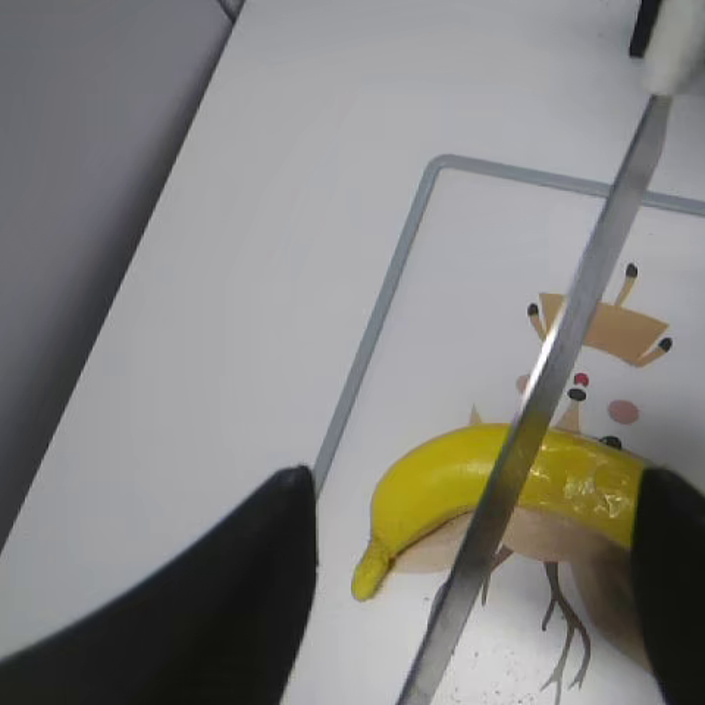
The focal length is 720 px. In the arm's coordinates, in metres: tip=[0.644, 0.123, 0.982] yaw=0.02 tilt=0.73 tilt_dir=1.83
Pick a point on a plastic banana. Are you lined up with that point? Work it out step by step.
Plastic banana: at (583, 481)
Going straight down, the gripper lands at: (561, 566)
Offset right in the image: about 0.012 m
Offset up in the image: about 0.031 m
Image right, in the arm's axes = (cos(yaw), sin(yaw)) = (cos(0.02), sin(0.02)) = (1.000, 0.020)
Image up, in the arm's axes = (-sin(yaw), cos(yaw)) = (-0.020, 1.000)
Move = offset right * image right + offset up * image up = 0.012 * (1.000, 0.020) + 0.031 * (-0.020, 1.000) = (0.011, 0.031) m
Target = tip + move = (0.644, 0.123) + (0.011, 0.031) = (0.655, 0.154) m
Distance to move = sqrt(0.011^2 + 0.031^2) = 0.033 m
Lined up (within 0.02 m)? 0.033 >= 0.02, so no
